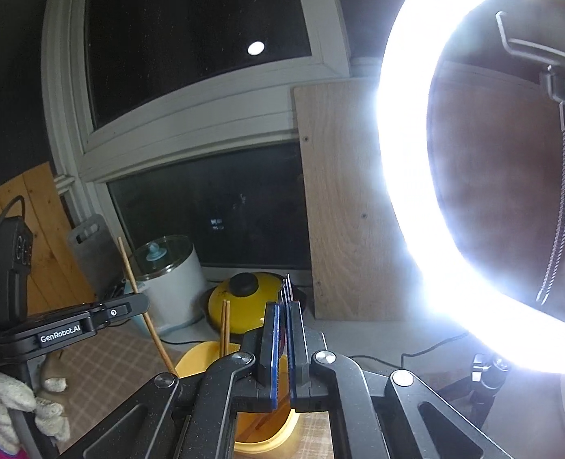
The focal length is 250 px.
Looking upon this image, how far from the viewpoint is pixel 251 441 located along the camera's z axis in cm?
24.3

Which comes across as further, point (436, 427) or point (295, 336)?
point (295, 336)

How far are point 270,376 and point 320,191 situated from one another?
0.324 metres

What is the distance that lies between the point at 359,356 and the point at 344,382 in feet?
1.163

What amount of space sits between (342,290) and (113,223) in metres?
0.667

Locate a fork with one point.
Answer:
(287,285)

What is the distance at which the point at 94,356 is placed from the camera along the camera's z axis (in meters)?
0.393

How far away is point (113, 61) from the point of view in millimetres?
400

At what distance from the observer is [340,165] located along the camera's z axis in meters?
0.349

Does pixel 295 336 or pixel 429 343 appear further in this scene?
pixel 429 343

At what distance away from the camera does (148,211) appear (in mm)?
616

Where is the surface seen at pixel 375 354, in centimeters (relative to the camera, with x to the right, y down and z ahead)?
(15.5, 20.5, 35.5)

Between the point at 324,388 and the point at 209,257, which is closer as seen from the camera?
the point at 324,388

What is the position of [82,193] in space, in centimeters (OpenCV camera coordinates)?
(-57.7, -11.6, 54.9)

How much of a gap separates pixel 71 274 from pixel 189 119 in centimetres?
51.7

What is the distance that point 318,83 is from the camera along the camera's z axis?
315 millimetres

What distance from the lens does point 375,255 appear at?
14.98 inches

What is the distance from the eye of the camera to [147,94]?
1.390ft
